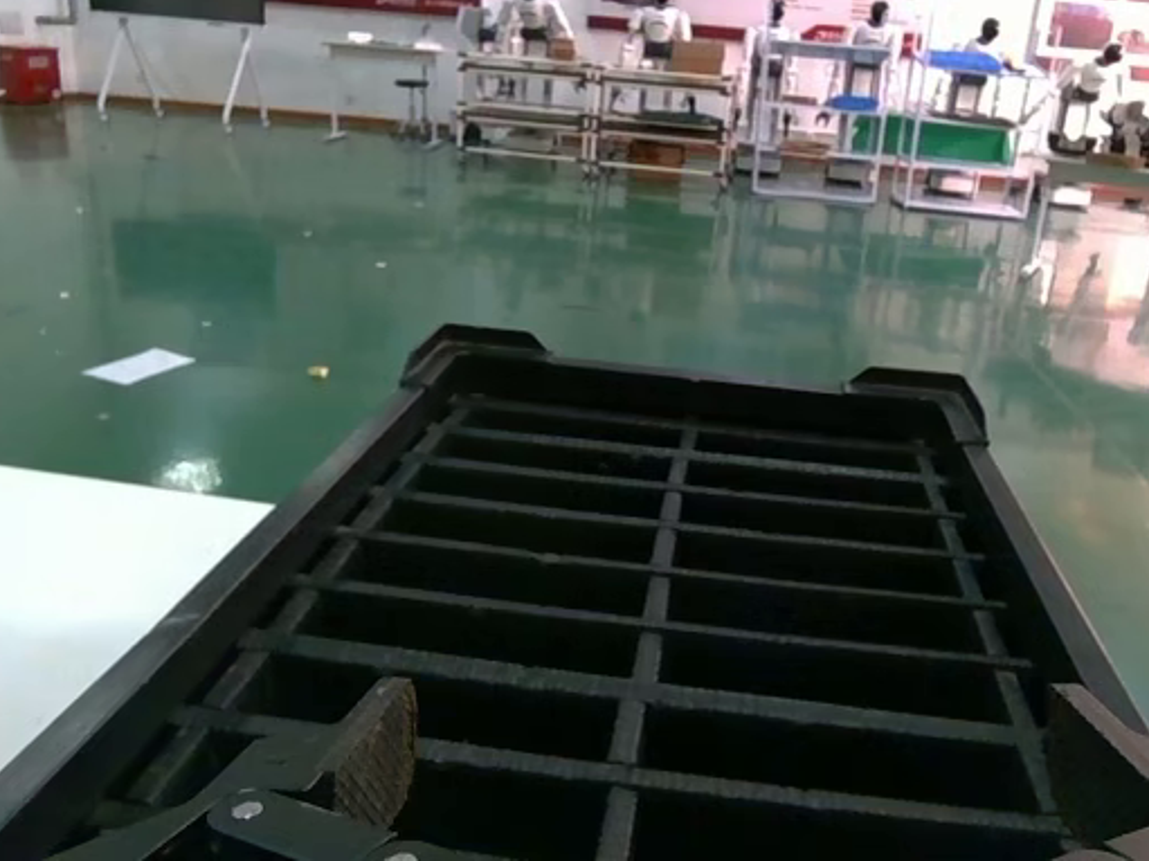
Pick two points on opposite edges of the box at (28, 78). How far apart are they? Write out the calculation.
Physical span ≈ 41.6 cm
Edges: (28, 46), (28, 104)
Span in the image = 104 - 46 = 58 px
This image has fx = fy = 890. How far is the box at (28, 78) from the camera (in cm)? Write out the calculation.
Depth = focal length × physical span / span in the image = 890 × 41.6 / 58 = 638.3 cm
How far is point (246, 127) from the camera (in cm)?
680.5
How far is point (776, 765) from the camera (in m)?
0.311
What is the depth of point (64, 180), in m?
4.670
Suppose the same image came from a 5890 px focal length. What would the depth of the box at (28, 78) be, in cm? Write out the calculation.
Depth = focal length × physical span / span in the image = 5890 × 41.6 / 58 = 4224.6 cm
